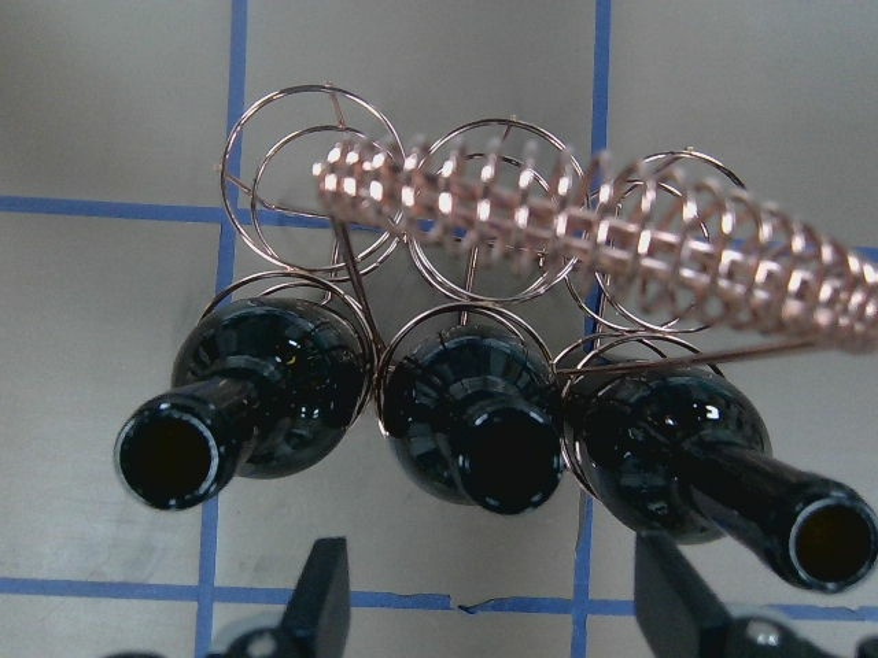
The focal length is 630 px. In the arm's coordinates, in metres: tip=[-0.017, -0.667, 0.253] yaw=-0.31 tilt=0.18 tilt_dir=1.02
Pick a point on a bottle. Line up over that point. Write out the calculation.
Bottle: at (272, 373)
Going straight down, the gripper lands at: (464, 496)
Offset right in the image: about -0.065 m
Offset up in the image: about 0.049 m
Image right, in the arm's axes = (cos(yaw), sin(yaw)) = (cos(-0.31), sin(-0.31)) = (0.952, -0.305)
Image up, in the arm's axes = (-sin(yaw), cos(yaw)) = (0.305, 0.952)
Move = offset right * image right + offset up * image up = -0.065 * (0.952, -0.305) + 0.049 * (0.305, 0.952) = (-0.047, 0.066) m
New position = tip + move = (-0.017, -0.667) + (-0.047, 0.066) = (-0.064, -0.601) m
Length of the move = sqrt((-0.047)^2 + 0.066^2) = 0.081 m
Lined up already (within 0.02 m)? 0.081 >= 0.02, so no
